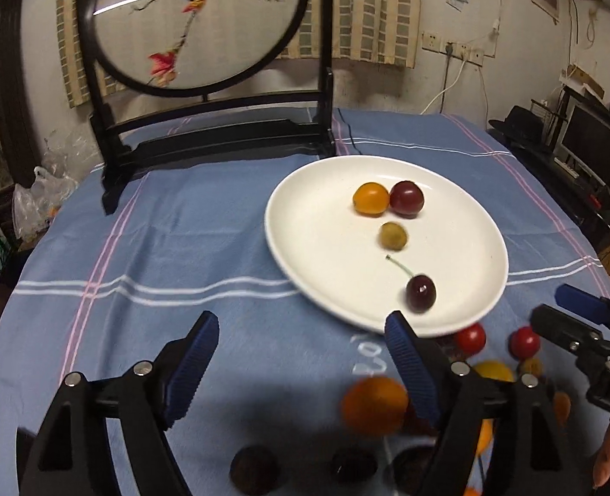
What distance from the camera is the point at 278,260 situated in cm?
20.4

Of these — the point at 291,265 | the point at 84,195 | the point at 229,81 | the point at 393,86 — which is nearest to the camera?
the point at 291,265

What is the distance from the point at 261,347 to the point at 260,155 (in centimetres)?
31.1

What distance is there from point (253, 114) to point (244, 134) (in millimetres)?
209

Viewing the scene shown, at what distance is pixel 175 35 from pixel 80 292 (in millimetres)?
331

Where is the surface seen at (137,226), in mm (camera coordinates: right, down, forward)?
(-204, -26, 277)

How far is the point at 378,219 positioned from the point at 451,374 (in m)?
0.235

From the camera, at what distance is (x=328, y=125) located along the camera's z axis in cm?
35.5

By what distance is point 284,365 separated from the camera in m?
0.181

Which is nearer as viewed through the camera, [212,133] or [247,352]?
[247,352]

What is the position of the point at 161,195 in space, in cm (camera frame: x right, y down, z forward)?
(-19.7, -7.3, 32.3)

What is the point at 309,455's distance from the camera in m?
0.135

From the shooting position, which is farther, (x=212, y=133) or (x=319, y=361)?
(x=212, y=133)

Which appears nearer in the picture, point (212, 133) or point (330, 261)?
point (330, 261)

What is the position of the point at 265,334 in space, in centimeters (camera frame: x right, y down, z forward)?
(-3.1, 6.7, 19.8)

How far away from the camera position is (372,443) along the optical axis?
140 mm

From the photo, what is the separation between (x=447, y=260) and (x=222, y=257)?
230mm

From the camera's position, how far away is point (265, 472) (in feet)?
0.364

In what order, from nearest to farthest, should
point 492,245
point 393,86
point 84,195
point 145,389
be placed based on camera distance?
1. point 145,389
2. point 492,245
3. point 84,195
4. point 393,86

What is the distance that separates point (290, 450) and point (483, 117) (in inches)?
57.12

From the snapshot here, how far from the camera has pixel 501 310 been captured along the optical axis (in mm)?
207

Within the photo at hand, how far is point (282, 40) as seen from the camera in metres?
0.279

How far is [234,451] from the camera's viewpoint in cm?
13.4
